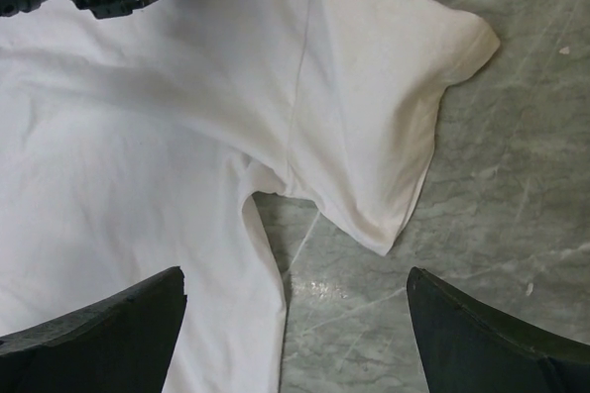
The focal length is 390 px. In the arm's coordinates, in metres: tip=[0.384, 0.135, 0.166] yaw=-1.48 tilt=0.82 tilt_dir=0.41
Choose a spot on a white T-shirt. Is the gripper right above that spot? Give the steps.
White T-shirt: pixel (137, 128)
Spot straight below the gripper: (368, 234)
Offset right in the picture ≈ -0.203 m
Offset up in the picture ≈ 0.087 m
Picture right, in the arm's axes = (cos(yaw), sin(yaw)) = (cos(-1.48), sin(-1.48)) = (0.091, -0.996)
Picture up, in the arm's axes = (-sin(yaw), cos(yaw)) = (0.996, 0.091)
Move = offset right × picture right + offset up × picture up = -0.203 × (0.091, -0.996) + 0.087 × (0.996, 0.091) = (0.068, 0.210) m
Target = tip + move = (0.384, 0.135) + (0.068, 0.210) = (0.452, 0.345) m
Length of the move = √(0.068² + 0.210²) = 0.221 m
Lined up (within 0.02 m)? 0.221 ≥ 0.02, so no
